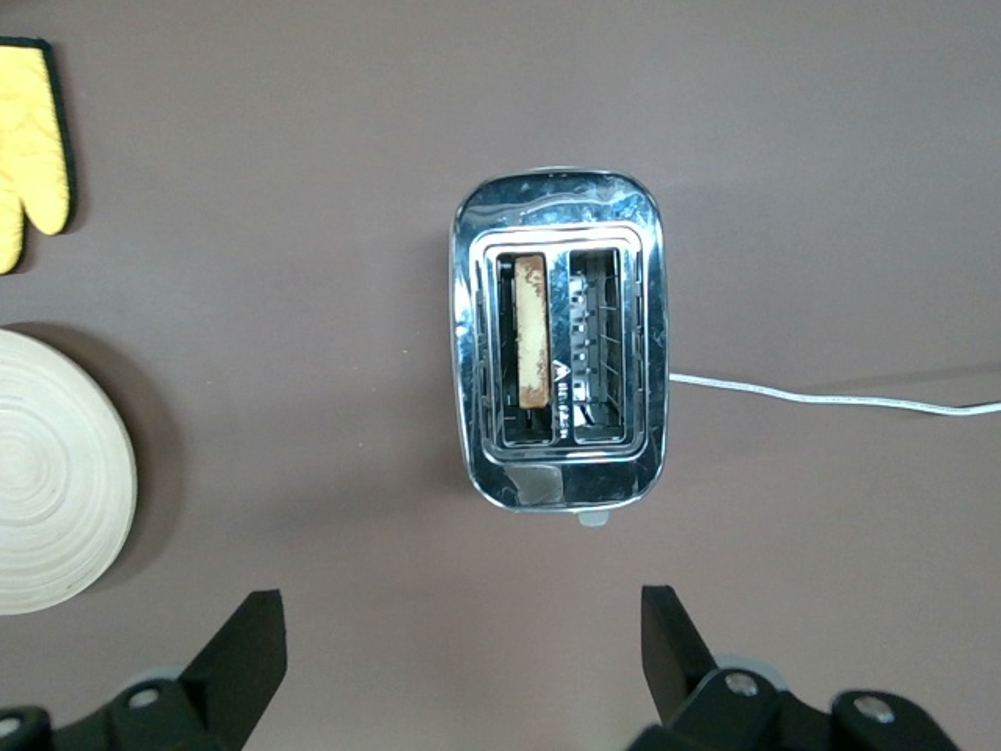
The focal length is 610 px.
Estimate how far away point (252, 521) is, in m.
0.66
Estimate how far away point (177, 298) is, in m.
0.62
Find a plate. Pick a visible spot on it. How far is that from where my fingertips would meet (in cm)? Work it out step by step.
Where the fingertips would meet: pixel (464, 598), depth ≈ 16.4 cm
Plate: pixel (68, 460), depth ≈ 63.1 cm
Ahead = object depth - fingertip depth = 63.1 - 16.4 = 46.7 cm
Right of the fingertips ≈ -44.8 cm
Down from the fingertips ≈ 2.7 cm
Total distance = √(ahead² + right² + down²) = √(46.7² + (-44.8)² + 2.7²) = 64.8 cm
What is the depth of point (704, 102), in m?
0.58
